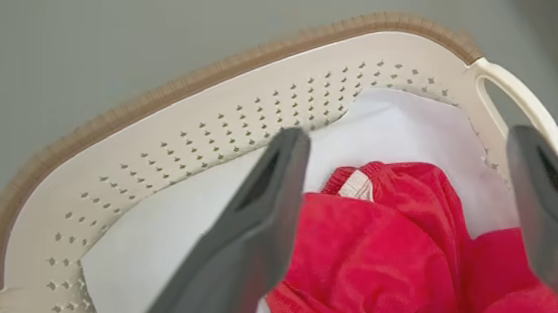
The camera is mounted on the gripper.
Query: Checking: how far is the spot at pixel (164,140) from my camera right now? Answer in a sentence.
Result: The camera is separated from the spot at pixel (164,140) by 323 mm.
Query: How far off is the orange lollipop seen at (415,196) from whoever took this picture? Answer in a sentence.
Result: I don't see the orange lollipop anywhere in the frame.
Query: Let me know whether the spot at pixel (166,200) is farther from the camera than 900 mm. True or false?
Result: false
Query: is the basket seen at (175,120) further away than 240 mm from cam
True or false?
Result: true
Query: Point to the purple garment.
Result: I'd need a view that shows the purple garment, and this one doesn't.
